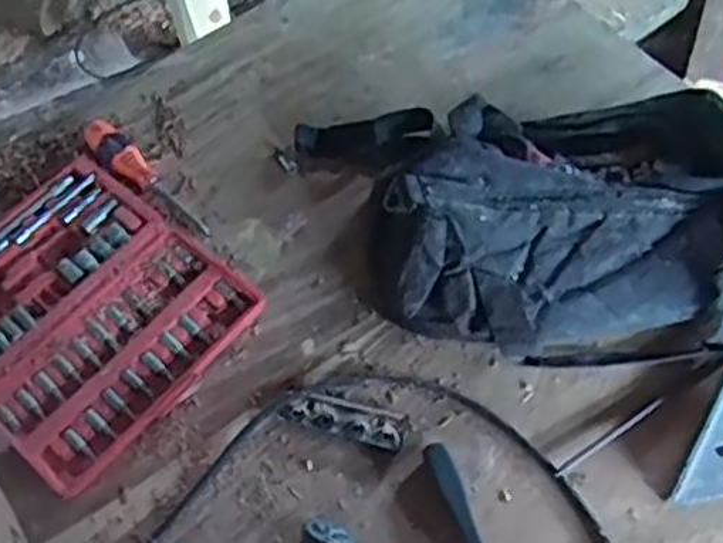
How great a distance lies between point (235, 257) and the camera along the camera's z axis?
2.693 feet

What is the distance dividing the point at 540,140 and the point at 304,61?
0.898 feet

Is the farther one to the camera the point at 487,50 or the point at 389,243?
the point at 487,50

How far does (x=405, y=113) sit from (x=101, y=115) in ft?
1.059

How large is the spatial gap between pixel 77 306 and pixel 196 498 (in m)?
0.207

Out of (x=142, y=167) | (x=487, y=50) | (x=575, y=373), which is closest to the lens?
(x=575, y=373)

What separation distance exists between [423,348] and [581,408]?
140 mm

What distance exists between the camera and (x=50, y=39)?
201.1 cm

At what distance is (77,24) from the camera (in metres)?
2.043

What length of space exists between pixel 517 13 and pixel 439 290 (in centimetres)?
39.3

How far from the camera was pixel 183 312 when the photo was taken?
77.4cm

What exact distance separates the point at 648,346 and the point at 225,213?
1.326 feet

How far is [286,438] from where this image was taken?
72.5cm

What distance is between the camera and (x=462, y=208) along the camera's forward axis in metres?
0.762

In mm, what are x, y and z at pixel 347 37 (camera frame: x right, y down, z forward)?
(-16, -258, 966)

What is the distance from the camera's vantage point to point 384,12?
983 millimetres

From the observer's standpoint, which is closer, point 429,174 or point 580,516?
point 580,516

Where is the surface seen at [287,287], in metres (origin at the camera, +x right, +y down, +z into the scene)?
(-0.068, 0.015, 0.796)

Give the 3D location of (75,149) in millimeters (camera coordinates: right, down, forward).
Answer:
(-290, -124, 875)

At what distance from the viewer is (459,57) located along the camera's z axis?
37.49 inches

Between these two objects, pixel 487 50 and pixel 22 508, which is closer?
pixel 22 508

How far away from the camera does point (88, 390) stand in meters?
0.737

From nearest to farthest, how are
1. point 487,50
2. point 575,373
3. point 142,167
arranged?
point 575,373 → point 142,167 → point 487,50
